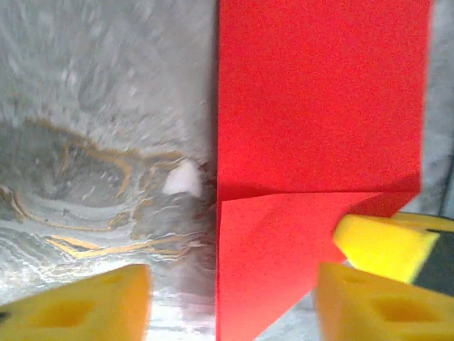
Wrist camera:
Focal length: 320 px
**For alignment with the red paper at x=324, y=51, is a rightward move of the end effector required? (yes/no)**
yes

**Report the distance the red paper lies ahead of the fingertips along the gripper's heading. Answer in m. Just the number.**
0.093

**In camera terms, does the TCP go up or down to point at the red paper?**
up

